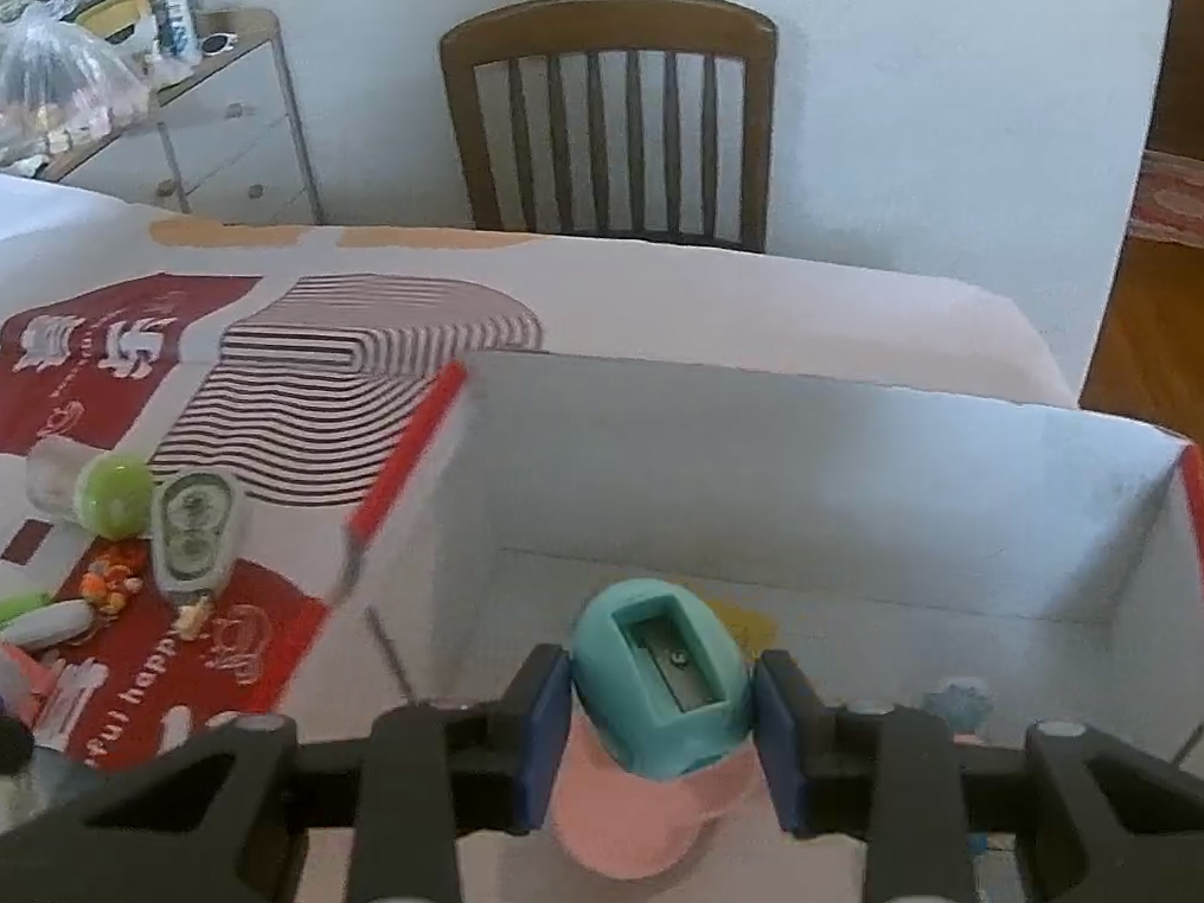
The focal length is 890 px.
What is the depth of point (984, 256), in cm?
123.0
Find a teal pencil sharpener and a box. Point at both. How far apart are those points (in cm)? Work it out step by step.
Teal pencil sharpener: at (660, 677), depth ~ 13.1 cm
Box: at (1023, 564), depth ~ 33.2 cm
Offset across the image ~ 14.4 cm
Depth offset = 33.2 - 13.1 = 20.1 cm
Distance = sqrt(offset across the image**2 + depth offset**2) = sqrt(14.4**2 + 20.1**2) = 24.7 cm
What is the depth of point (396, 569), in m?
0.29
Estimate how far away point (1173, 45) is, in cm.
215.3
